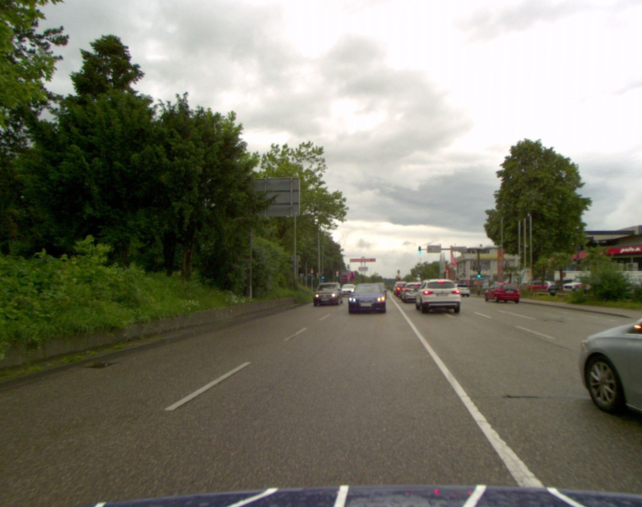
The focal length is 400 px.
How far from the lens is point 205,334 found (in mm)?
13650

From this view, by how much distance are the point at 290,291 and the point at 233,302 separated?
429 inches

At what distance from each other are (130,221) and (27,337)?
28.5ft

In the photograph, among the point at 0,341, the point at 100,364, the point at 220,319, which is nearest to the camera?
the point at 0,341

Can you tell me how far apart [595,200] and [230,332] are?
4415 centimetres

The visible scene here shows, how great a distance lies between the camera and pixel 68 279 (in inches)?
402

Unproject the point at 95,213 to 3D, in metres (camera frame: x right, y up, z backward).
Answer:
(-8.01, 1.37, -15.23)

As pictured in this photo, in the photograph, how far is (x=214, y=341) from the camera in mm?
11998

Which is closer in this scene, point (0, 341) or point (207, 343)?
point (0, 341)

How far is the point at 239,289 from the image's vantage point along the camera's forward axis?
20.9m

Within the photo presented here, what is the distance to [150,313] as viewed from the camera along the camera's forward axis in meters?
11.8

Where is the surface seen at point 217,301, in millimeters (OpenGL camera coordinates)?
(-4266, -2061, -17129)

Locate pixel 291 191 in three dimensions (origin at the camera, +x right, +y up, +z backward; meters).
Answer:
(-1.49, 3.20, -21.70)

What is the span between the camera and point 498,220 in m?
49.4

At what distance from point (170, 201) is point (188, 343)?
660cm

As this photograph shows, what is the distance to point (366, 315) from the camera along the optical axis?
1915cm

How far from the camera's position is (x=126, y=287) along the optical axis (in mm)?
11794

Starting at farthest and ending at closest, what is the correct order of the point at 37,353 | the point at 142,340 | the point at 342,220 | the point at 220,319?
the point at 342,220, the point at 220,319, the point at 142,340, the point at 37,353

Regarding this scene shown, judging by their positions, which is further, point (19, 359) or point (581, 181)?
point (581, 181)

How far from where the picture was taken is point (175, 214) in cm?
1532

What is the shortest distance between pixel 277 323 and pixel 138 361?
772cm

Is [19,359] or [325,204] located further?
[325,204]

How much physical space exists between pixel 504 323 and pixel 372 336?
5704 mm
